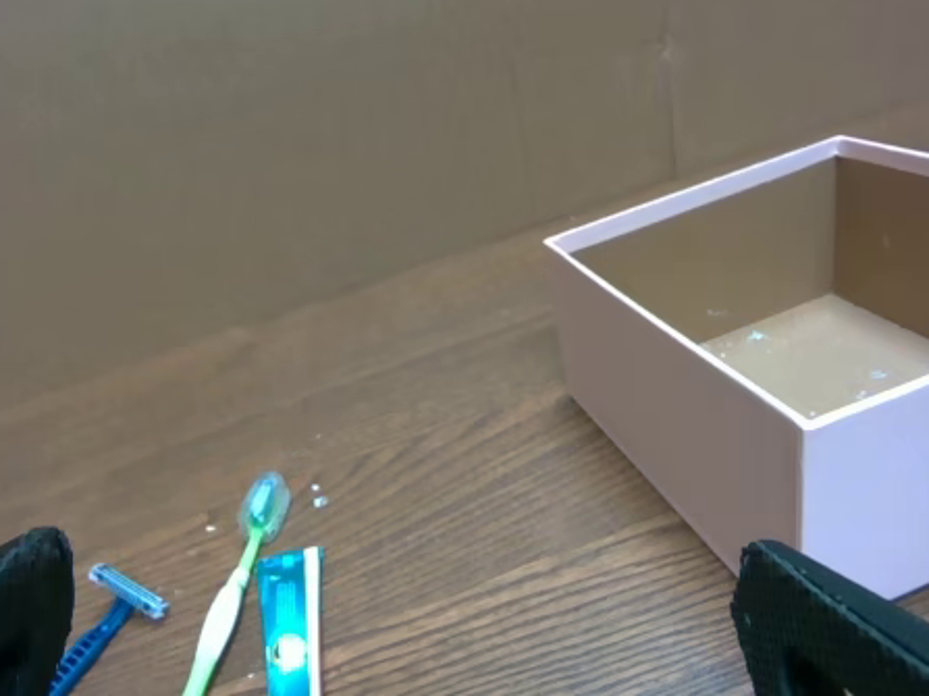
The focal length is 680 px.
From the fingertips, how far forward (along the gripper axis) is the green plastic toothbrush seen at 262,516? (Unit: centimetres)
around 21.4 cm
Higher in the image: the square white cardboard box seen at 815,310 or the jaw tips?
the square white cardboard box seen at 815,310
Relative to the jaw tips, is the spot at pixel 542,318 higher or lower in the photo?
higher
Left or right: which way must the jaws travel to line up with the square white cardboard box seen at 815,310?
right
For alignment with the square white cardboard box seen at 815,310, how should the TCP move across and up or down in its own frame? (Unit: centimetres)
24.7 cm right and 10.0 cm down
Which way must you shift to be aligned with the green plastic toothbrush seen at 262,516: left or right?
left
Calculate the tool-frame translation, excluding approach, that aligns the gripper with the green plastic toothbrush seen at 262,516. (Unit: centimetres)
8.1 cm left and 18.5 cm down
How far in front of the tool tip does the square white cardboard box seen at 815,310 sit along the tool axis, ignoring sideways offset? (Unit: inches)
around 11.8 in
